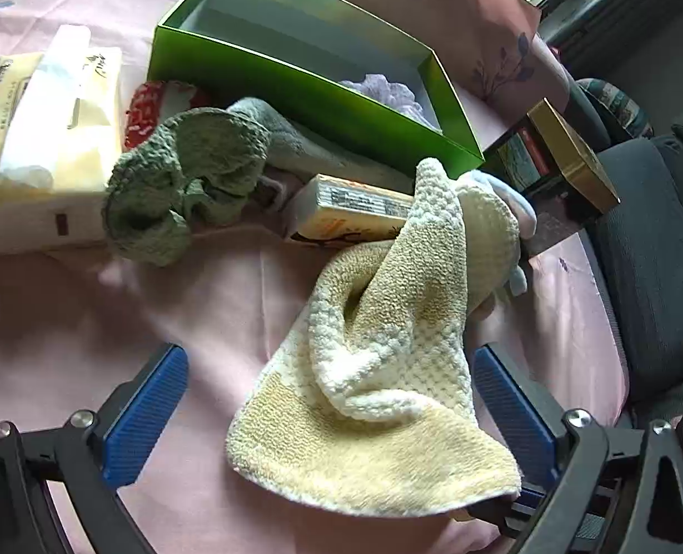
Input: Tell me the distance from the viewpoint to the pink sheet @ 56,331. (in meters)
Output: 0.120 meters.
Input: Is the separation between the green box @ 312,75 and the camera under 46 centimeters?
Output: Yes.
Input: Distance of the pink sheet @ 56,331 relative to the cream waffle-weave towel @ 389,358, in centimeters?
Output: 16.6 centimeters.
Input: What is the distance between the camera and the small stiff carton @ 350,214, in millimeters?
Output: 190 millimeters.
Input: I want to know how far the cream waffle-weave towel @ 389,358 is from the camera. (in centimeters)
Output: 16.4 centimeters.
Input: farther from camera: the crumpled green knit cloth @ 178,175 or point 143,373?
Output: The crumpled green knit cloth @ 178,175.
